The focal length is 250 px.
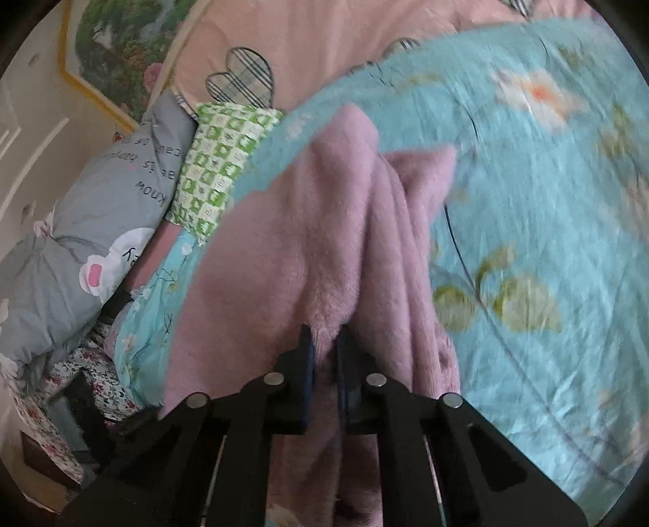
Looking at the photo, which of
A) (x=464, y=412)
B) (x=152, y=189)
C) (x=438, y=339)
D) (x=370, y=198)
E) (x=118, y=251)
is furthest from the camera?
(x=152, y=189)

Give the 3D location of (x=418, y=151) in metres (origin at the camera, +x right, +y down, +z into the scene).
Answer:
(0.082, -0.098, 0.184)

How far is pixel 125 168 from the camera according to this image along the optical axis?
0.451 meters

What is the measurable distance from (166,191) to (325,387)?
0.605 metres

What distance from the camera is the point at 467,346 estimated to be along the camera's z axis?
110mm

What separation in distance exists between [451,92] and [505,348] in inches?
10.00

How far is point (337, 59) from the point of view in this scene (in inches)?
13.39

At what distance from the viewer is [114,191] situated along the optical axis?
421 millimetres

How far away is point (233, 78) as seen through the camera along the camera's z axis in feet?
1.390

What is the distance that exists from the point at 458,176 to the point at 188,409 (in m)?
0.216

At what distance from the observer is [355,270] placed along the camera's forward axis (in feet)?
0.407

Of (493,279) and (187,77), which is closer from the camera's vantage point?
(493,279)

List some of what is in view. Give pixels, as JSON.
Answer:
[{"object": "floral-covered stand", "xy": [49, 427]}, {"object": "bedspread", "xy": [548, 202]}]

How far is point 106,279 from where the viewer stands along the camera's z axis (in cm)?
39.1

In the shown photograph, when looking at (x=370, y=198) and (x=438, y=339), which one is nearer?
(x=438, y=339)

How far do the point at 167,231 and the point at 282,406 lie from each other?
0.679 meters

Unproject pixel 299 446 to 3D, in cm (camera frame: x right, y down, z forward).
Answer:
(-1.0, 7.7, 8.7)

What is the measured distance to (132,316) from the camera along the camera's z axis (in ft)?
1.537
